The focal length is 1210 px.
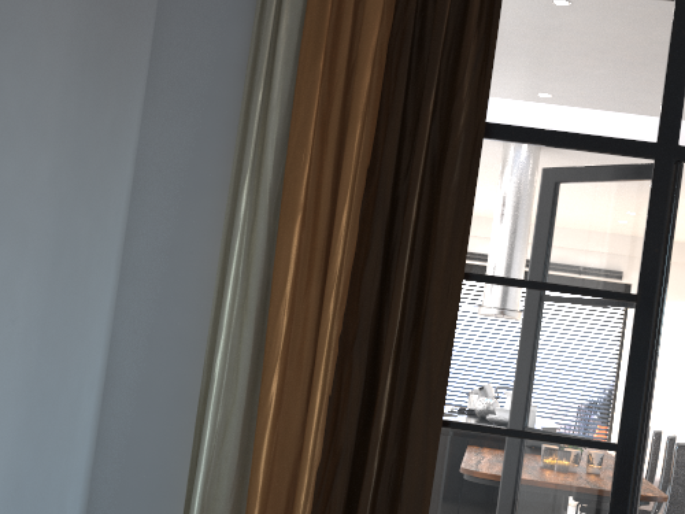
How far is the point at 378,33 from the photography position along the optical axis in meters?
4.02

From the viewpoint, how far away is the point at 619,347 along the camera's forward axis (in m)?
4.09

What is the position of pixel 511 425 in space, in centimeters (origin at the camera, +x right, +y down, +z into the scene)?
(58, 58, 411)

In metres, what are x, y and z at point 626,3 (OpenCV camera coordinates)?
(0.98, -0.87, 4.19)

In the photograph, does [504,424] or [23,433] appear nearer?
[23,433]

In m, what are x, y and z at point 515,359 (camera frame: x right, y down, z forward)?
(0.60, 0.35, 4.13)

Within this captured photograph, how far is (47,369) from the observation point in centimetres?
355

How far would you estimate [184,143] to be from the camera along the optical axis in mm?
4114

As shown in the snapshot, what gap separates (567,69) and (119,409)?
75.2 inches

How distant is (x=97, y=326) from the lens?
3.95 metres

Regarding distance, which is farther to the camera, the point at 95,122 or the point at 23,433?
the point at 95,122

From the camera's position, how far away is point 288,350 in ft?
12.9

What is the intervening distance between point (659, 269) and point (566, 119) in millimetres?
606

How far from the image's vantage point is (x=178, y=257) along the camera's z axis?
4.08 metres

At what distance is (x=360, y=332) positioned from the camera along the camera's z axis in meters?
3.88

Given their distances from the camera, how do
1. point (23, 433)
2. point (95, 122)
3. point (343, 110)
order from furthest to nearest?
point (343, 110)
point (95, 122)
point (23, 433)

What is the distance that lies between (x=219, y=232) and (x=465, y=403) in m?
1.01

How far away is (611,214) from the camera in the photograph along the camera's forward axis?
13.6 ft

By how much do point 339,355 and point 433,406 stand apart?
0.37 meters

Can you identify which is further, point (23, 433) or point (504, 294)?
point (504, 294)

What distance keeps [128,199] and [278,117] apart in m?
0.57

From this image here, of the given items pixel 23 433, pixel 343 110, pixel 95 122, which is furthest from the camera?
pixel 343 110

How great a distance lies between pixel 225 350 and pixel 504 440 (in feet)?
3.29
